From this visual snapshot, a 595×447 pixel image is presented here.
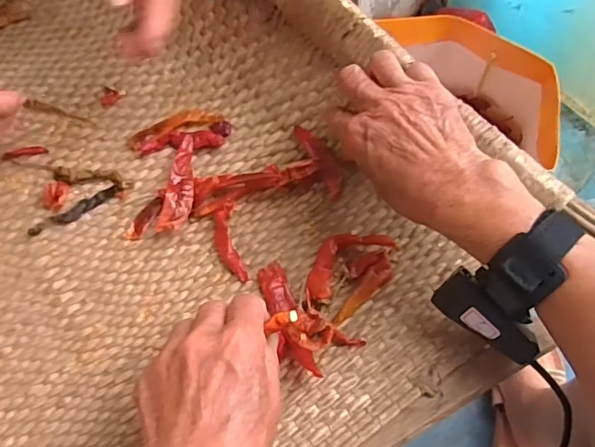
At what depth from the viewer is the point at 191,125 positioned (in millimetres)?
493

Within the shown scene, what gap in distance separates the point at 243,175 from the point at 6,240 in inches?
7.74

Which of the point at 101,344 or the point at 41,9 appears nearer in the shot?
the point at 101,344

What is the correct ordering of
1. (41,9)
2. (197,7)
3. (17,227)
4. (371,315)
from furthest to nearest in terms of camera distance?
(41,9) > (197,7) > (17,227) > (371,315)

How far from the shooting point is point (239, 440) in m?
0.257

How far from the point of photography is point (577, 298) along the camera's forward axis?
0.268 meters

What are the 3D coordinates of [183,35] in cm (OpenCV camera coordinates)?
(-10.5, -17.5, 52.6)

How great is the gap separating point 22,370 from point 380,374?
0.848ft

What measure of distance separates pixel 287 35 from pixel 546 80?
32.1 centimetres

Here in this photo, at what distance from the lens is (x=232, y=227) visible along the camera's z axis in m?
0.435

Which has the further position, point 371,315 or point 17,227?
point 17,227

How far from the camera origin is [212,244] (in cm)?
42.9

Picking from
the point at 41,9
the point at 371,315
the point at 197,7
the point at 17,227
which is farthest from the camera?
the point at 41,9

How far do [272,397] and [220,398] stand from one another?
35 millimetres

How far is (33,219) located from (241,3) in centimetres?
25.4

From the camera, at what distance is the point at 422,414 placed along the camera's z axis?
33.0 cm

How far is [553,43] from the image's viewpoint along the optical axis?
2.907ft

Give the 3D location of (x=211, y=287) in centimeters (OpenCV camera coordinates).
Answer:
(-6.4, 5.1, 41.1)

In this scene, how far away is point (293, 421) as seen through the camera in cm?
34.1

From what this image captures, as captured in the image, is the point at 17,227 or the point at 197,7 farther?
the point at 197,7

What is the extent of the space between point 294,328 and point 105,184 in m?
0.217

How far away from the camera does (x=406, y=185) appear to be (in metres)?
0.328

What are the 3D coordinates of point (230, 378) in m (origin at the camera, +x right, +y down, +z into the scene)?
(-0.033, 0.081, 0.272)
